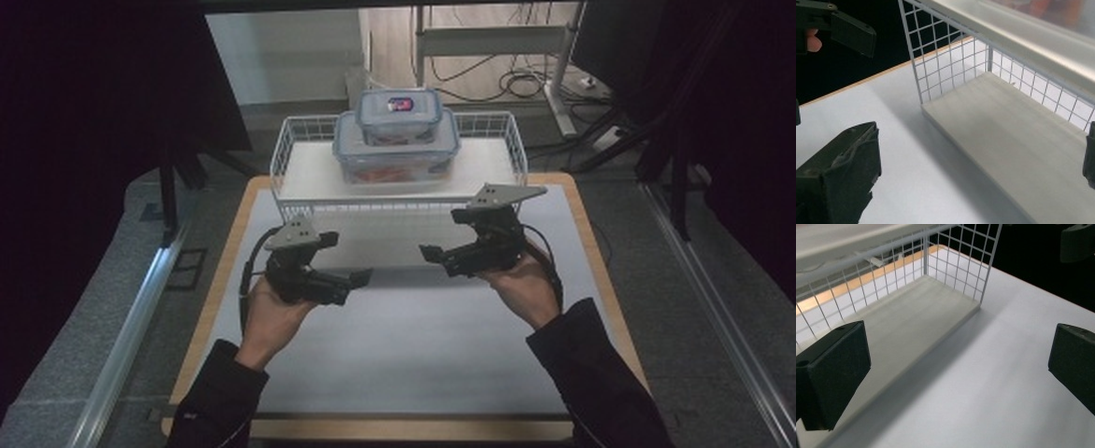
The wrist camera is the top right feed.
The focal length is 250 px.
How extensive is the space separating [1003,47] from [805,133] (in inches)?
14.59

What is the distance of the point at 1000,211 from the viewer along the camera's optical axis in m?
0.288

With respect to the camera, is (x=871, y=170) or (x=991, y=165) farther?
(x=991, y=165)

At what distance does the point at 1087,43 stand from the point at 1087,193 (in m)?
0.198

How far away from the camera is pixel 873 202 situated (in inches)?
12.50

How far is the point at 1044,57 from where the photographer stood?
6.08 inches

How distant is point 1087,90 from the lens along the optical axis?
13.6 centimetres

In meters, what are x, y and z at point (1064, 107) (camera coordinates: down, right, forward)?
(-0.006, 0.179, 0.357)

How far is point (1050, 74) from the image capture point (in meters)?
0.156

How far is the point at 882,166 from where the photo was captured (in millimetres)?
355

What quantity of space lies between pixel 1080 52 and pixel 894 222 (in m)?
0.267

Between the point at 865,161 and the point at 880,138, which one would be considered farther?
the point at 880,138

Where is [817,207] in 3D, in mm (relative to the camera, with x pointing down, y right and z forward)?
(24, -32, 63)

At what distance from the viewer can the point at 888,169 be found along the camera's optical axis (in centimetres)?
35.1

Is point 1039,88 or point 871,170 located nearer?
point 871,170

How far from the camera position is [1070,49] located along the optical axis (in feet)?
0.514

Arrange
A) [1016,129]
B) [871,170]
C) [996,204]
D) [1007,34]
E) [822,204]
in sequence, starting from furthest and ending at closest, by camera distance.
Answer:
[1016,129] > [996,204] > [1007,34] > [871,170] > [822,204]

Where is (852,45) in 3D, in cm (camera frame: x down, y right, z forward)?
(-5.9, -8.3, 22.7)

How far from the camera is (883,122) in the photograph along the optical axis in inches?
16.51

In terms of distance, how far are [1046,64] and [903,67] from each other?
0.414m

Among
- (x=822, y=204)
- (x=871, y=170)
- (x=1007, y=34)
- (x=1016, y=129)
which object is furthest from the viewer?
(x=1016, y=129)

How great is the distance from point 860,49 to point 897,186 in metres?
0.186

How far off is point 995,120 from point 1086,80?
0.241 meters
